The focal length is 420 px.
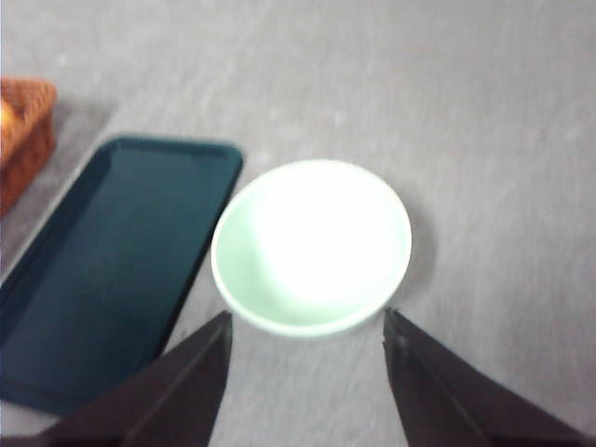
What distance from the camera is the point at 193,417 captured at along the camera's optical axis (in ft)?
0.300

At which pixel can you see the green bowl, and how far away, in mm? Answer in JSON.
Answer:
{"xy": [313, 248], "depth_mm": 347}

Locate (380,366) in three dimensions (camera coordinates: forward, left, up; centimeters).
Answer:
(28.7, -5.0, -9.8)

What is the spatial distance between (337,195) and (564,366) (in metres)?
0.195

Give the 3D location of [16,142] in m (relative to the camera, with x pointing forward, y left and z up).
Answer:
(0.383, 0.263, 0.073)

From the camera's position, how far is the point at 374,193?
1.051ft

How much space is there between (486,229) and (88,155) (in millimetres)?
399

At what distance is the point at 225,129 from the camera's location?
0.445 m

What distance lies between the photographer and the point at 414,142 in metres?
0.397

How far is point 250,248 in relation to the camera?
0.329 metres

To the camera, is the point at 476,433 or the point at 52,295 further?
the point at 52,295

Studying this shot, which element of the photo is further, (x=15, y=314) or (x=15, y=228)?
(x=15, y=228)

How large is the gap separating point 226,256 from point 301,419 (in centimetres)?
12.0

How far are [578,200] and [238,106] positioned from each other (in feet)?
1.102

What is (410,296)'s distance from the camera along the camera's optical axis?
12.27 inches

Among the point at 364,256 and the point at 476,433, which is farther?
the point at 364,256

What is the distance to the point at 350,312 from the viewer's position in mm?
291

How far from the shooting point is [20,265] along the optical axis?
0.368m
